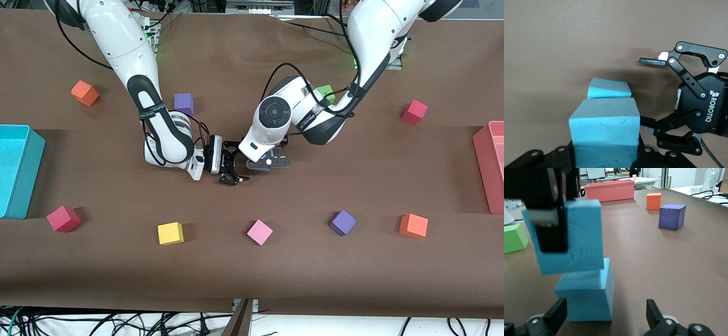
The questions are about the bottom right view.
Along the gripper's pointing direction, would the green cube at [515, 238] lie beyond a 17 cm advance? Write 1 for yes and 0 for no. 1
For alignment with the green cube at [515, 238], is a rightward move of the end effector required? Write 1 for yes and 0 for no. 0
